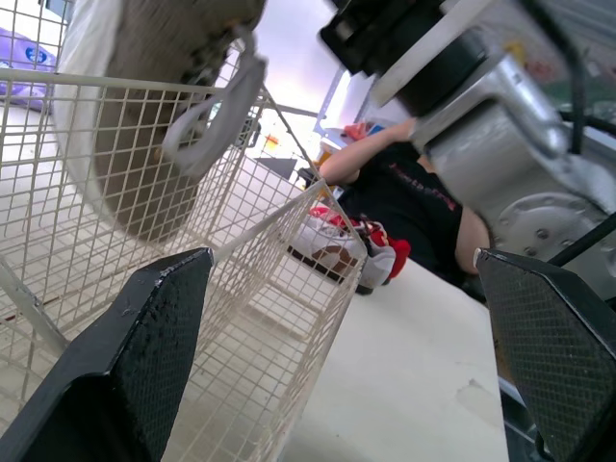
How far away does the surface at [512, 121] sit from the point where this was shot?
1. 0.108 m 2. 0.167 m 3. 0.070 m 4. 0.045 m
2.
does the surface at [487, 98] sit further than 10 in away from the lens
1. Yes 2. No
2.
